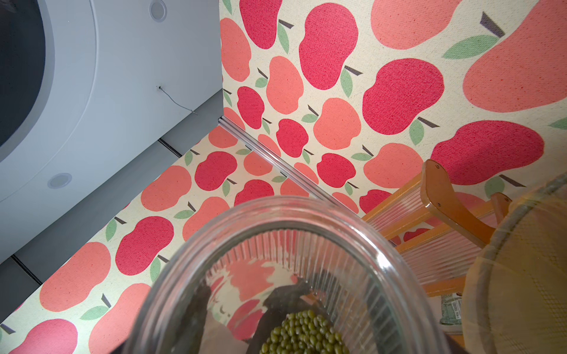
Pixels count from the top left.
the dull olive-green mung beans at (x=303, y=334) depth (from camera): 8.9 centimetres
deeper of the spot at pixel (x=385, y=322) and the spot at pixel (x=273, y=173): The spot at pixel (x=273, y=173)
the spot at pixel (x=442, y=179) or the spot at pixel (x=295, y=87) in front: The spot at pixel (x=442, y=179)
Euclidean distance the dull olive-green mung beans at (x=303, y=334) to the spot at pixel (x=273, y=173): 82.7 centimetres
